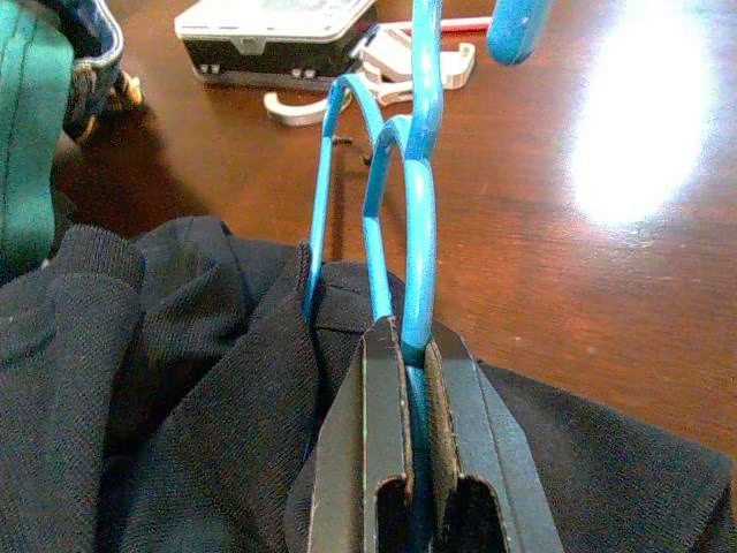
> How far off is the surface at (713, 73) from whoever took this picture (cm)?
That's 30 centimetres.
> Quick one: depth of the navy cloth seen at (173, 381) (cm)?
It's 14 centimetres away.
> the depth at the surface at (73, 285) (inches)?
I'd estimate 5 inches.
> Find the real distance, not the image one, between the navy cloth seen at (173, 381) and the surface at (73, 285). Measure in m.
Roughly 0.04 metres.
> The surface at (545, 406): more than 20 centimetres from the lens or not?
No
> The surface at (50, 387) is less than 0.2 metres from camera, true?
Yes
